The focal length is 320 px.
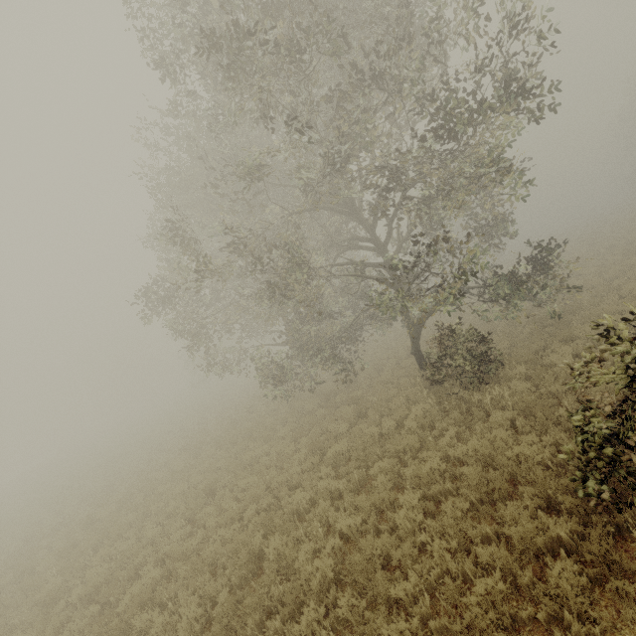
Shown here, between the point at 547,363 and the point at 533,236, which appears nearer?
the point at 547,363

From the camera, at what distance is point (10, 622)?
9.40 m

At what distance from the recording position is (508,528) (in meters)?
5.43

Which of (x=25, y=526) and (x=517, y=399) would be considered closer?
(x=517, y=399)

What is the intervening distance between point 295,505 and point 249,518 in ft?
5.12

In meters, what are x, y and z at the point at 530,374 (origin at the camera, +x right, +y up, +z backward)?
(6.73, -1.78, -10.09)

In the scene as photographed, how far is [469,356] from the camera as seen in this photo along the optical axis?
11312 mm

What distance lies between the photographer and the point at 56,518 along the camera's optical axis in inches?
664

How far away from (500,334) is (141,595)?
52.3 feet

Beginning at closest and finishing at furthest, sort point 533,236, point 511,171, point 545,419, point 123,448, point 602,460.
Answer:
point 602,460
point 545,419
point 511,171
point 123,448
point 533,236

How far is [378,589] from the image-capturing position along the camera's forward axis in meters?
5.34

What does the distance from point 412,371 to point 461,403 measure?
564cm

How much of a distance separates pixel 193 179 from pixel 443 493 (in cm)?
1646

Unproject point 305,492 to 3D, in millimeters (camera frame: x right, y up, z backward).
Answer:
(-350, -4915, -8961)

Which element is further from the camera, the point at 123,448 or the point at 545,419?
the point at 123,448

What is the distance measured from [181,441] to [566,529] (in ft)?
72.0

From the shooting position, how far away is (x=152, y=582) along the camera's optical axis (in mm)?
8141

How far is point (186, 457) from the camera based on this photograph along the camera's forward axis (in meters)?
17.7

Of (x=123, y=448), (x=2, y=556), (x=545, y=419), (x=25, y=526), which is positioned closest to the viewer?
(x=545, y=419)

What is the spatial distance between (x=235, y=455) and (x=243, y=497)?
17.0 ft

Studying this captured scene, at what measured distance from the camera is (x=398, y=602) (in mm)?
5348

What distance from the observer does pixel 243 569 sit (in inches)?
282
